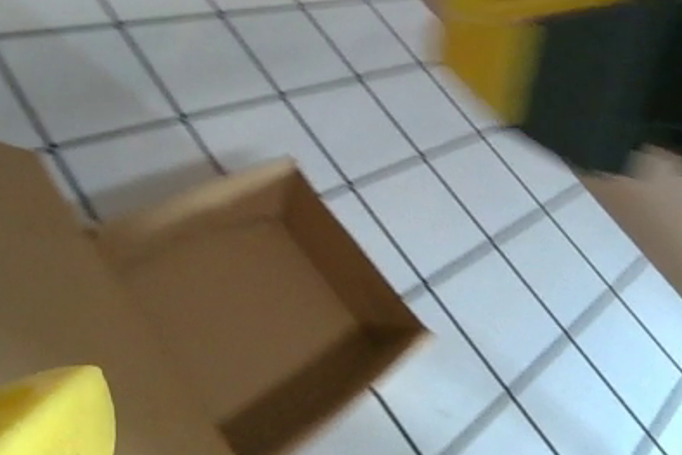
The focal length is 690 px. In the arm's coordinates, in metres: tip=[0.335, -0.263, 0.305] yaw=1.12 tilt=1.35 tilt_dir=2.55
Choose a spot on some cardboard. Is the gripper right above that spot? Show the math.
Cardboard: at (269, 307)
Going straight down, the gripper lands: below the picture
Offset right in the picture: about 0.072 m
Offset up in the picture: about 0.219 m
Picture right, in the arm's axes = (cos(yaw), sin(yaw)) = (cos(1.12), sin(1.12)) = (0.436, 0.900)
Picture up, in the arm's axes = (-sin(yaw), cos(yaw)) = (-0.900, 0.436)
Move = offset right * picture right + offset up * picture up = 0.072 * (0.436, 0.900) + 0.219 * (-0.900, 0.436) = (-0.166, 0.160) m
Target = tip + move = (0.335, -0.263) + (-0.166, 0.160) = (0.169, -0.103) m
Length of the move = sqrt((-0.166)^2 + 0.160^2) = 0.231 m
Lined up (within 0.02 m)? 0.231 >= 0.02, so no
